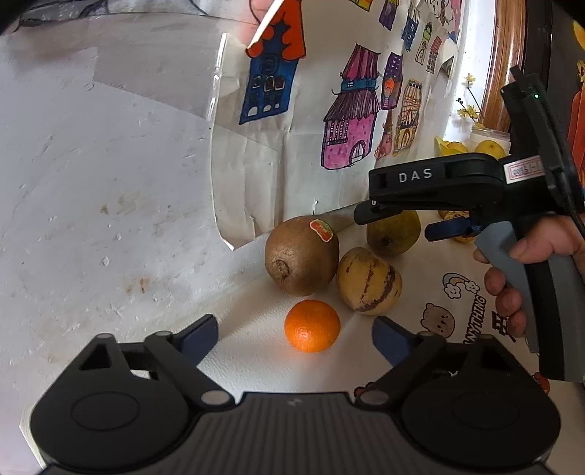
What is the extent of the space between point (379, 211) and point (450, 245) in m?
0.181

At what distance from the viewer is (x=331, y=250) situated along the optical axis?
0.186 m

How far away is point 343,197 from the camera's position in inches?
9.82

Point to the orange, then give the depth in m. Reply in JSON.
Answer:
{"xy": [312, 325], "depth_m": 0.153}

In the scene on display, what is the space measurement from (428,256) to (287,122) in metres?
0.215

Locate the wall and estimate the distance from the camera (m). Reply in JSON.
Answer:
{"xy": [91, 164], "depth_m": 0.086}

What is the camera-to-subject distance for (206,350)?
0.118 metres

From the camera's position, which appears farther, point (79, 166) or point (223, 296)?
point (223, 296)

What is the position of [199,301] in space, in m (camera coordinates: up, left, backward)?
(-0.033, 0.064, -0.174)

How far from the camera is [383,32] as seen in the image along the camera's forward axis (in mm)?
166

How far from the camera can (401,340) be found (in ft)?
0.350

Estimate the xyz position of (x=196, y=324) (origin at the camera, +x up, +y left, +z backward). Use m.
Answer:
(-0.032, 0.045, -0.115)

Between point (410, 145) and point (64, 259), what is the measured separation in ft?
1.305

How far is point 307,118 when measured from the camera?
0.554 ft

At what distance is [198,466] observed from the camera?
36 mm

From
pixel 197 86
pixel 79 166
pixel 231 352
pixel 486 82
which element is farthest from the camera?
pixel 486 82

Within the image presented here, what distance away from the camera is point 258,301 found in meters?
0.189

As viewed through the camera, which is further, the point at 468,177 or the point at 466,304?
the point at 466,304

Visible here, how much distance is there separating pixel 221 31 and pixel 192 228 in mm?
109
